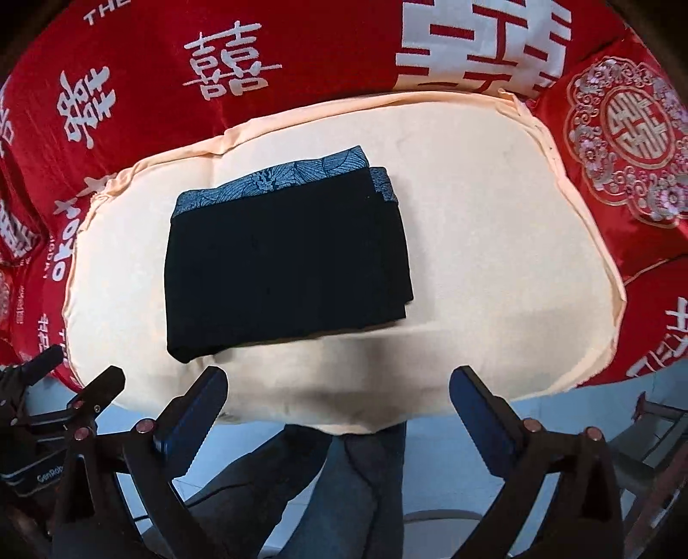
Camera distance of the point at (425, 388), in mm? approx. 301 millimeters
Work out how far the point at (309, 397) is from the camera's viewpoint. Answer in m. approx. 0.322 meters
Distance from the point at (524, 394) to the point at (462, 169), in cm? approx. 34.0 centimeters
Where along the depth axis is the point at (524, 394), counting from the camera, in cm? approx. 29.5 centimeters
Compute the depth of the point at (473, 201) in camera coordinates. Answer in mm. approx. 309 millimeters
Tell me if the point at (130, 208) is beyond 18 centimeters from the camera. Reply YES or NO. YES
